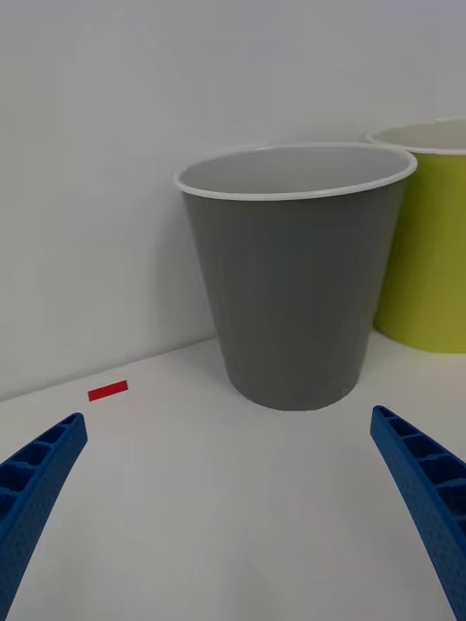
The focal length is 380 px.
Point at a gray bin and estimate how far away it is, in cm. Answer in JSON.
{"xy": [292, 290], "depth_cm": 31.0}
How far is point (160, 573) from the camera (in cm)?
27.2
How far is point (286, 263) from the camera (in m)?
0.294
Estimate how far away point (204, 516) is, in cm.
30.6
